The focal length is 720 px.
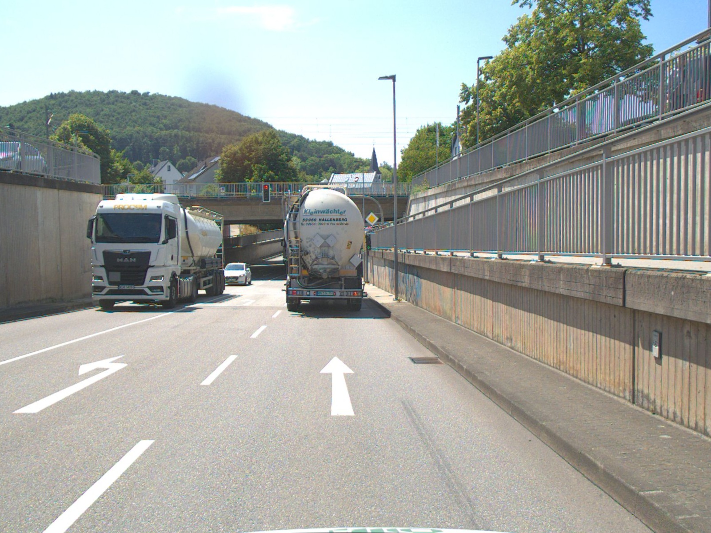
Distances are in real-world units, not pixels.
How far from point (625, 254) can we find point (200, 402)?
4830 millimetres

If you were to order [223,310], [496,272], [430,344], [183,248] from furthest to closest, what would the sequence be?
[183,248] → [223,310] → [430,344] → [496,272]

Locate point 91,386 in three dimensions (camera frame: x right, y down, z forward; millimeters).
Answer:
(-3329, 1439, 9030)

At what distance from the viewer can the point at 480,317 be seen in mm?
14236

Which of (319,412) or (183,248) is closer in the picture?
(319,412)

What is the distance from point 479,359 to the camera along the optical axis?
10.6 m

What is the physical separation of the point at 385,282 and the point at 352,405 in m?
29.1

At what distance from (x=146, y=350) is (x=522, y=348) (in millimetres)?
6466

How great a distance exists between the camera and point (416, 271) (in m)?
24.2

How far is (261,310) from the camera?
24348mm

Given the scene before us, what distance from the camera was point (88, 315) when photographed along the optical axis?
71.4ft

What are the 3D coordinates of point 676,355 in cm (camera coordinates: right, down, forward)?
(282, 75, 634)

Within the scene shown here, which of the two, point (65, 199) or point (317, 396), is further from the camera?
point (65, 199)

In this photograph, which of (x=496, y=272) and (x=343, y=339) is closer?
(x=496, y=272)

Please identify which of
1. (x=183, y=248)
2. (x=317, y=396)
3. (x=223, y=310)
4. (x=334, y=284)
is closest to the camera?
(x=317, y=396)

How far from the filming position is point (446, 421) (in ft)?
23.5

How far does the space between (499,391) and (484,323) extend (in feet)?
18.6

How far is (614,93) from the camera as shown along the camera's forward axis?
1669cm

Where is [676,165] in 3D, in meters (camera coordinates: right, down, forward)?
(2.85, -0.86, 6.42)

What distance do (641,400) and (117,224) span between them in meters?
21.7

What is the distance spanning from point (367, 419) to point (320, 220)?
14592 millimetres

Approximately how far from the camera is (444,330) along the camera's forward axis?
15.3 m

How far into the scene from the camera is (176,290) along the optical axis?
83.3ft
